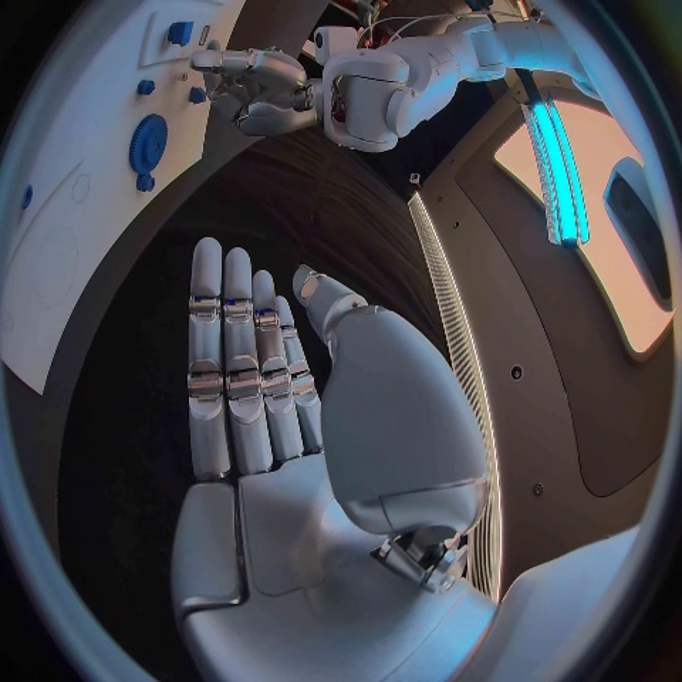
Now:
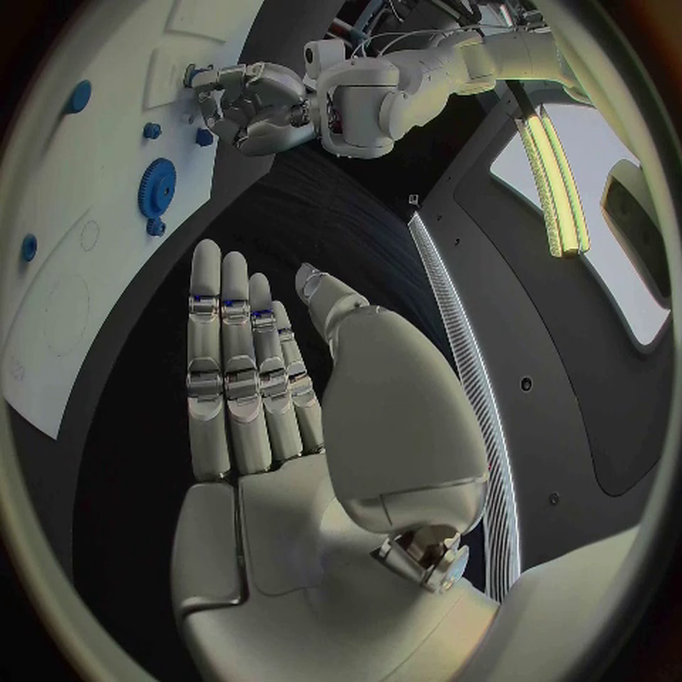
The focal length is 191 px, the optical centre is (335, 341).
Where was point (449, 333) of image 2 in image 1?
[443, 317]
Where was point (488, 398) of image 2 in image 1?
[478, 384]
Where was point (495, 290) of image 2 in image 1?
[491, 277]
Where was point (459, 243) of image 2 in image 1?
[458, 227]
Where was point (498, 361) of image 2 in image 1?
[490, 348]
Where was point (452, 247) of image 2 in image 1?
[451, 230]
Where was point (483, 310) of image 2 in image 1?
[478, 296]
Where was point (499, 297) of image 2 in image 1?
[495, 285]
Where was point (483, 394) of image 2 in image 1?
[473, 379]
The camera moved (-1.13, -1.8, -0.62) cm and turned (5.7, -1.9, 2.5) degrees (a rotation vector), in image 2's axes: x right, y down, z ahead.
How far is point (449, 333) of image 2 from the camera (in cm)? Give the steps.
Match in image 1: (443, 317)
Lens distortion: too large to triangulate
Depth ≈ 151.1 cm
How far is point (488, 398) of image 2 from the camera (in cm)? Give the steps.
Match in image 1: (478, 384)
Lens distortion: too large to triangulate
Depth ≈ 106.6 cm
